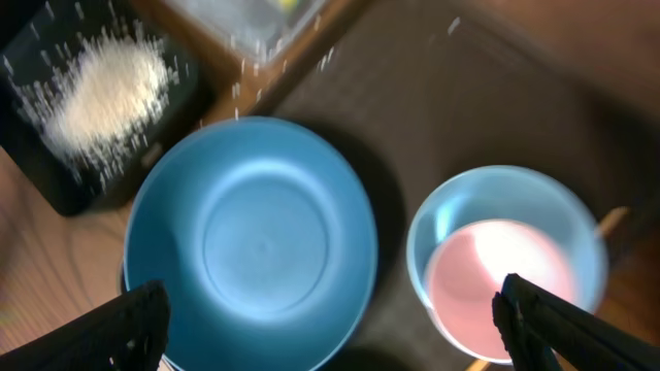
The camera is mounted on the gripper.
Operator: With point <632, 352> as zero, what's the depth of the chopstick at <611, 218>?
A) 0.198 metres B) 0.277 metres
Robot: A
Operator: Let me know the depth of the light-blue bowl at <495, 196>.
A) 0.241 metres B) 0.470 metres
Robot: A
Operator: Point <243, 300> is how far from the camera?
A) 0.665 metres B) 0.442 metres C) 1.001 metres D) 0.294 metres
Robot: D
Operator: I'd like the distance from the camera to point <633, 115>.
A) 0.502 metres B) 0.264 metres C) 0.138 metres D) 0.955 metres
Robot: B
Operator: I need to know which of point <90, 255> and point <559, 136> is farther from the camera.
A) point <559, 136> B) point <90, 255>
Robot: B
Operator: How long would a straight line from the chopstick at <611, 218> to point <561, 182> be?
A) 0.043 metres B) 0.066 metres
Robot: A
